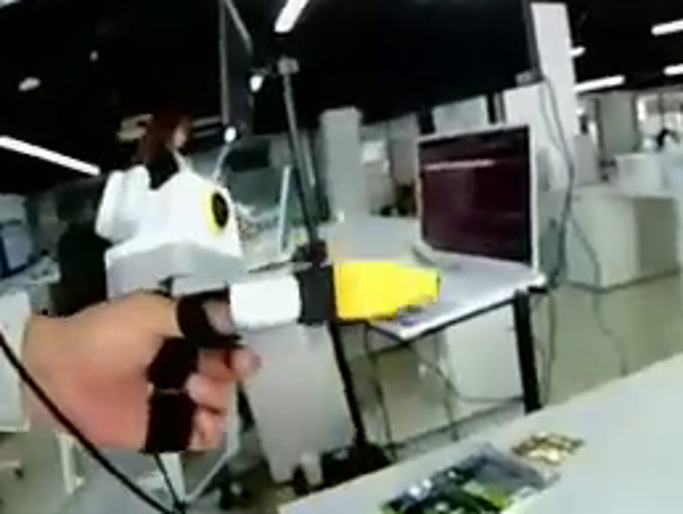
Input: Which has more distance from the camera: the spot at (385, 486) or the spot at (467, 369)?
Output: The spot at (467, 369).
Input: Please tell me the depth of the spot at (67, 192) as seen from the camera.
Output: 4.92m.
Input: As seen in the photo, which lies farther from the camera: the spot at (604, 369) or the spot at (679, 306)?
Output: The spot at (679, 306).
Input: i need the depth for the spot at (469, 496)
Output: 0.51m.
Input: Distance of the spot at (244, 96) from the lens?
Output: 1.53m.
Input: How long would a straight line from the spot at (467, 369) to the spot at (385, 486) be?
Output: 1.71m.
